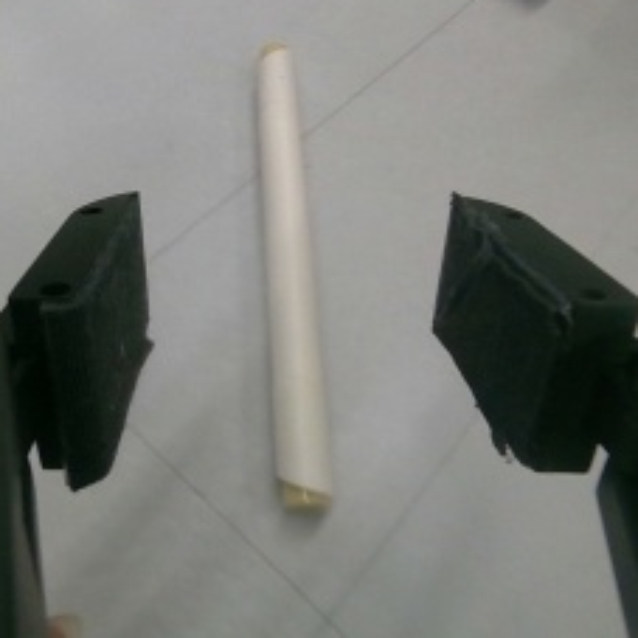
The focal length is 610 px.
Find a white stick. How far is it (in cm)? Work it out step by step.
Pixel: (290, 288)
Endpoints: (269, 281), (314, 278)
Apparent size = sqrt((314 - 269)^2 + (281 - 278)^2) = 45 px
True size ≈ 1.2 cm
Distance from the camera = focal length * true size / apparent size = 610 * 1.2 / 45 = 16.3 cm
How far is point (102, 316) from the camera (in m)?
0.082
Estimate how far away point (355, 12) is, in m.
0.225
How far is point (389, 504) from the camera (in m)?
0.141
